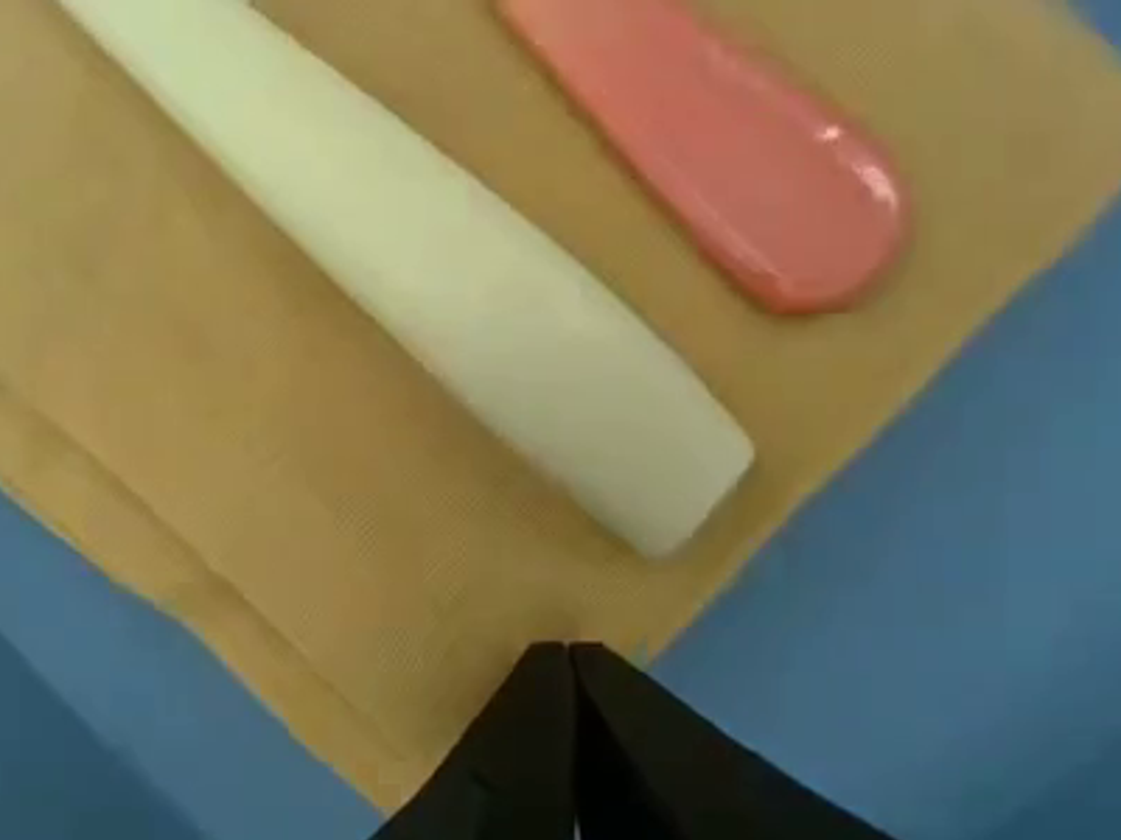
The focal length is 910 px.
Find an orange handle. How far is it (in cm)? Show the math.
Position in the image: (707, 141)
Edges: (644, 184), (767, 61)
Span in pixels = √((767 - 644)² + (184 - 61)²) = 174 px
Actual span ≈ 1.9 cm
Distance = focal length · actual span / span in pixels = 910 · 1.9 / 174 = 9.9 cm
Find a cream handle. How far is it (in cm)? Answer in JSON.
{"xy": [413, 267], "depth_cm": 9.8}
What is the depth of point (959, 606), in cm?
11.3
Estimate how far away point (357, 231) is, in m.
0.097
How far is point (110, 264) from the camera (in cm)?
10.4
